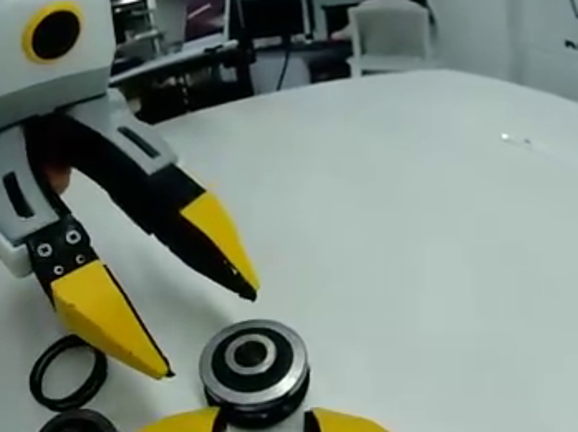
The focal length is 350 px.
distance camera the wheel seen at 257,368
around 11.8 cm
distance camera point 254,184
around 30.4 cm
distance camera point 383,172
around 30.3 cm
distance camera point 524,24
around 153.0 cm
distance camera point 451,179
around 28.5 cm
